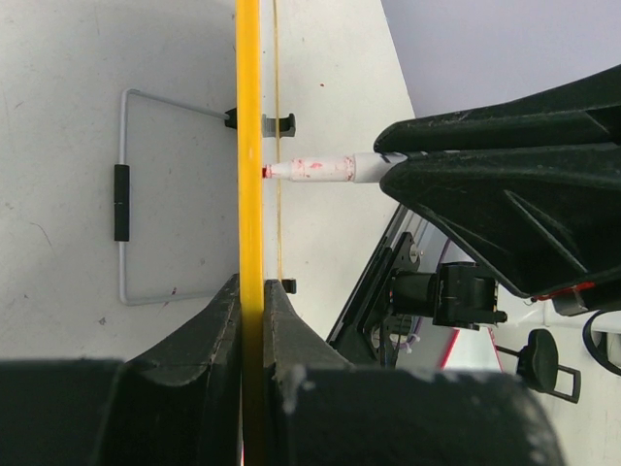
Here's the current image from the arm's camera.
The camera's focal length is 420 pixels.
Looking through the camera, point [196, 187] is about 33.6 centimetres away.
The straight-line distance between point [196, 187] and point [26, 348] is 16.6 centimetres.
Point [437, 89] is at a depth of 70.5 centimetres.
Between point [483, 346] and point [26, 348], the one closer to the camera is point [26, 348].
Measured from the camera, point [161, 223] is 30.8 centimetres away.
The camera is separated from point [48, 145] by 24.1 centimetres.
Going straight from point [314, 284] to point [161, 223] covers 21.2 centimetres.
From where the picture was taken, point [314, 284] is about 47.4 centimetres away.
